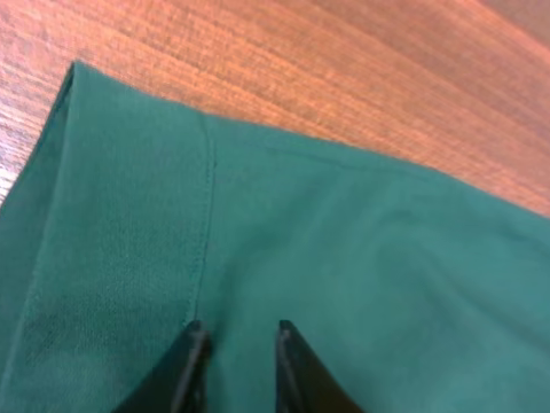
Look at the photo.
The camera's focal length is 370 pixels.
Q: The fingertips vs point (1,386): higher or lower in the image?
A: higher
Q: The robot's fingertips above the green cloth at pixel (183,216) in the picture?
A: no
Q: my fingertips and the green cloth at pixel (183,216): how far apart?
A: 4.8 centimetres
